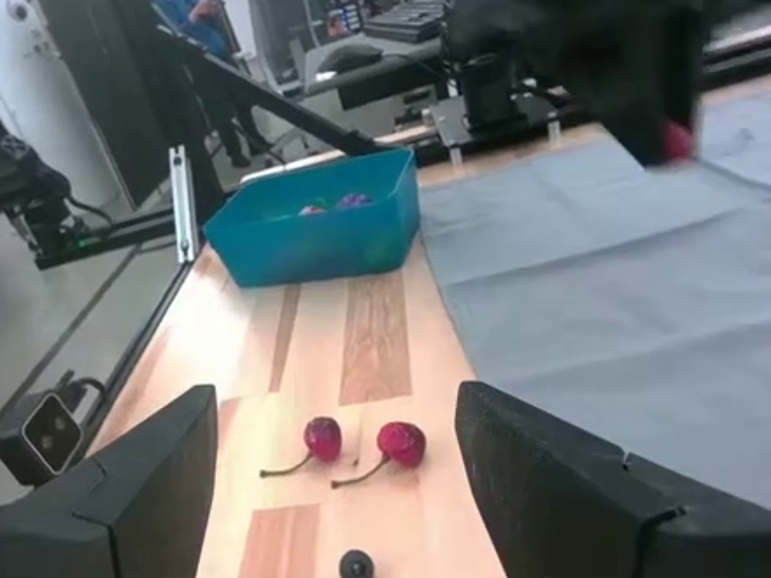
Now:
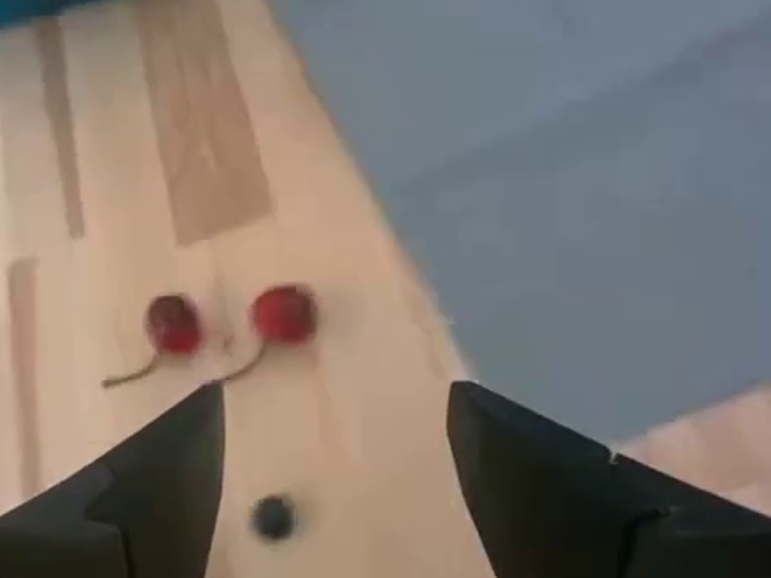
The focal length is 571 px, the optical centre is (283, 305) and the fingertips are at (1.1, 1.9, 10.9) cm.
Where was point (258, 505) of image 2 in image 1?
[344, 556]
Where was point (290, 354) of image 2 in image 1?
[399, 473]
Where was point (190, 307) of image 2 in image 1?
[336, 427]
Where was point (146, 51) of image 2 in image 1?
[350, 305]
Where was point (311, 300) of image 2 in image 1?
[421, 440]
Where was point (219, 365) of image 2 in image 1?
[347, 473]
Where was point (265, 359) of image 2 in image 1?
[380, 471]
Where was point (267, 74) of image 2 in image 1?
[427, 324]
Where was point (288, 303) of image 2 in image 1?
[402, 433]
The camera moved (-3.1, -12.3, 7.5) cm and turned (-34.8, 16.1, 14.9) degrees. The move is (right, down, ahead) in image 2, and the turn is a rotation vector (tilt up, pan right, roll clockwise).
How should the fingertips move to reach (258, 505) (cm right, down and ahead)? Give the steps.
Match in image 1: (344, 556)
Lens distortion: small
Without the rotation = (344, 556) rotated by (34.8, -16.1, -14.9) degrees = (195, 193)
Disparity in y = 193 - 505 = -312 px
Pixels from centre = 193 - 305 = -112 px
Depth = (focal length · move down - pixels from centre · move ahead) / disparity = (571 · (-12.3) - (-112) · 7.5) / (-312) = (-7023.3 - (-840)) / (-312) = -6183.3 / (-312) = 19.8 cm
Right of the camera = (x - centre x) · depth / focal length = (258 - 283) · 19.8 / 571 = -0.9 cm
Down from the camera = (y - centre y) · depth / focal length = (505 - 305) · 19.8 / 571 = 6.9 cm
Offset = (right, down, depth) - fingertips = (-0.9, 6.9, 19.8) - (1.1, 1.9, 10.9) = (-2.0, 5.0, 8.9) cm
Between the fingers? no
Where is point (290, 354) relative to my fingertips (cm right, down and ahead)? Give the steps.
Match in image 1: (399, 473)
Lens distortion: small
Without the rotation = (399, 473) rotated by (34.8, -16.1, -14.9) degrees = (227, 102)
Disparity in y = 102 - 354 = -252 px
Pixels from centre = 102 - 305 = -203 px
Depth = (focal length · move down - pixels from centre · move ahead) / disparity = (571 · (-12.3) - (-203) · 7.5) / (-252) = (-7023.3 - (-1522.5)) / (-252) = -5500.8 / (-252) = 21.8 cm
Right of the camera = (x - centre x) · depth / focal length = (290 - 283) · 21.8 / 571 = 0.3 cm
Down from the camera = (y - centre y) · depth / focal length = (354 - 305) · 21.8 / 571 = 1.9 cm
Offset = (right, down, depth) - fingertips = (0.3, 1.9, 21.8) - (1.1, 1.9, 10.9) = (-0.8, 0.0, 10.9) cm
Between the fingers? no
